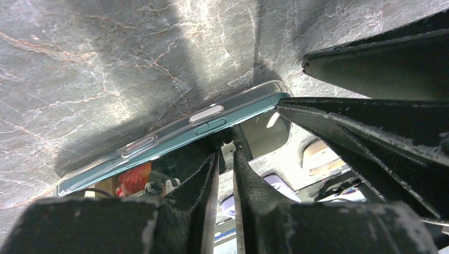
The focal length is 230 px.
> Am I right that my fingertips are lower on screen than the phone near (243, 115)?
yes
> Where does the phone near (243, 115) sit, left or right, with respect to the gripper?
right
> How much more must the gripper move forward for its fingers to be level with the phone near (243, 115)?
0.6 cm
